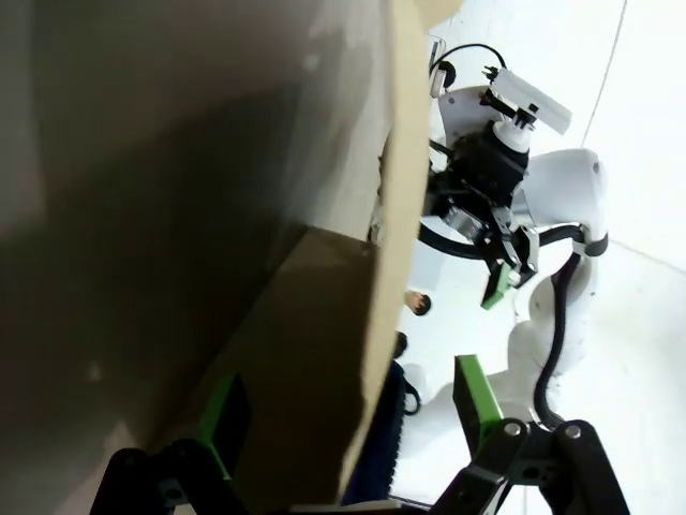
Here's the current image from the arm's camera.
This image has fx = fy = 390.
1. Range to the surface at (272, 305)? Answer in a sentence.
It's 0.251 m away.
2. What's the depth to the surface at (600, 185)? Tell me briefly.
Somewhere near 0.396 m.
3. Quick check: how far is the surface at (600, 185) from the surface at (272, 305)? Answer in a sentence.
That's roughly 0.407 m.
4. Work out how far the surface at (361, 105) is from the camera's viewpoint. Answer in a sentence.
It's 0.376 m away.
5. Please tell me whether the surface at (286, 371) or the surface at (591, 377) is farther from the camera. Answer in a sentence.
The surface at (591, 377) is the more distant one.
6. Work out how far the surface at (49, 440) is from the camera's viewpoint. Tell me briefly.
About 0.082 m.
